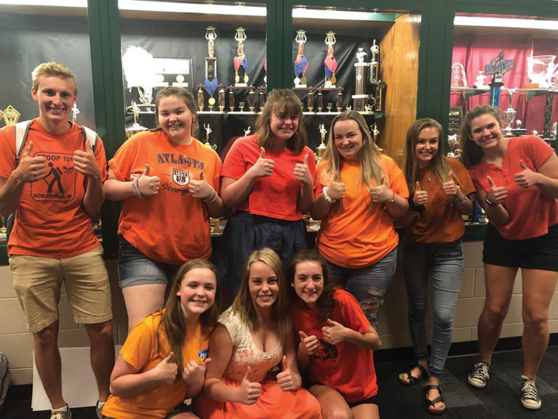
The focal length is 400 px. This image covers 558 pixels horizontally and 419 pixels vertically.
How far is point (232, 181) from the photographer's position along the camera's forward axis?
1946 mm

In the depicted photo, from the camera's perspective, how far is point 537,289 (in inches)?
83.3

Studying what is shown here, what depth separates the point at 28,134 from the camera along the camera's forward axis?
178cm

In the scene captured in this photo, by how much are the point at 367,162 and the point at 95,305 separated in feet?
4.83

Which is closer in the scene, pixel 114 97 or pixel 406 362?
pixel 114 97

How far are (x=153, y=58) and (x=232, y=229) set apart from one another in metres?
1.58

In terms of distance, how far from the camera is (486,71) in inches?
114

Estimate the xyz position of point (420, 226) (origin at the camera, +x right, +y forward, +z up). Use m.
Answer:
(0.77, 2.21, -0.10)

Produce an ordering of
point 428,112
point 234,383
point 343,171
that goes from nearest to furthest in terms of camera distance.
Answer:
point 234,383, point 343,171, point 428,112

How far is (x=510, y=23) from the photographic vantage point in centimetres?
276

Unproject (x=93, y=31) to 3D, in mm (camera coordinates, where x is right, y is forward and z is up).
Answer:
(-941, 2049, 902)

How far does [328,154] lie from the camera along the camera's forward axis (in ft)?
6.79

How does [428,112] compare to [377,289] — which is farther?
[428,112]

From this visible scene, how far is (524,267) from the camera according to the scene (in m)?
2.17

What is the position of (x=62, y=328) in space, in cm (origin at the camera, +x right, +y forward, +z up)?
(-121, 226, -66)

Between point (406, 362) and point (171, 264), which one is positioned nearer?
point (171, 264)

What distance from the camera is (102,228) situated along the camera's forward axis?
86.4 inches

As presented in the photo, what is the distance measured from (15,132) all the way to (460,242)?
2.29m

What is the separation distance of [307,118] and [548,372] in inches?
89.2

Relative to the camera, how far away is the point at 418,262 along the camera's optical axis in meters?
2.27

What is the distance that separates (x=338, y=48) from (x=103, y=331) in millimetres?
2503

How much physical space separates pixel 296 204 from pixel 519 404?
1.62m

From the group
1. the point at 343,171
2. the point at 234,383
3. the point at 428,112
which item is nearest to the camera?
the point at 234,383
